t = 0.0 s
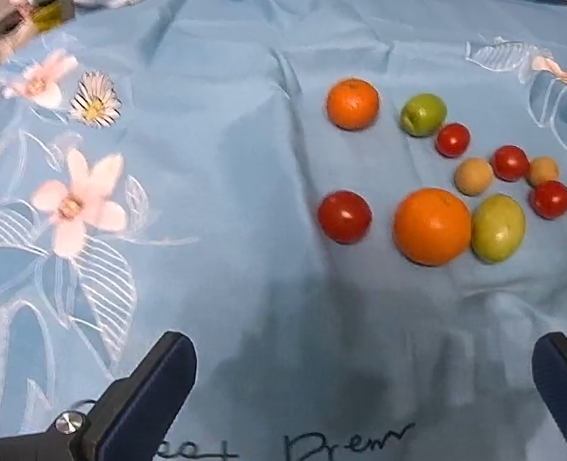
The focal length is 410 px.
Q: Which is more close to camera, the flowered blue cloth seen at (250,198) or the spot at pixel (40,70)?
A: The flowered blue cloth seen at (250,198)
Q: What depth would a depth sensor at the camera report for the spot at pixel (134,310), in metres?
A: 0.210 m
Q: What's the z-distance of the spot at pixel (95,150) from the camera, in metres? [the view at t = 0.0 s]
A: 0.281 m
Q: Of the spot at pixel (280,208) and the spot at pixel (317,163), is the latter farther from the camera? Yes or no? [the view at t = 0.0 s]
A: Yes
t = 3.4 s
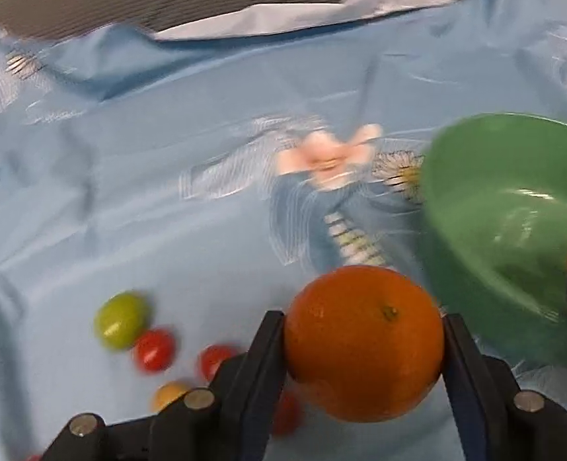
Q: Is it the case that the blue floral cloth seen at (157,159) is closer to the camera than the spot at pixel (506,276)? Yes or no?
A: No
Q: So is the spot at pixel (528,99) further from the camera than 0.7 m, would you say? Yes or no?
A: No
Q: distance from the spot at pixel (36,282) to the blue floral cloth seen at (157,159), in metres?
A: 0.164 m
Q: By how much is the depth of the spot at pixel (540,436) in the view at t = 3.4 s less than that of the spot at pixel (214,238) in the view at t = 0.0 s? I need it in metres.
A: 0.182 m
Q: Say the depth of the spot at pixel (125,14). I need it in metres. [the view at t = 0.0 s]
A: 0.429 m
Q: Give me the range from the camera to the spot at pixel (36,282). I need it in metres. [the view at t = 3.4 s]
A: 0.287 m
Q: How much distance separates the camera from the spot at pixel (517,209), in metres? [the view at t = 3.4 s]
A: 0.295 m
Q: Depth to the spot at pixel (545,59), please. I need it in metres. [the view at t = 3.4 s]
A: 0.509 m
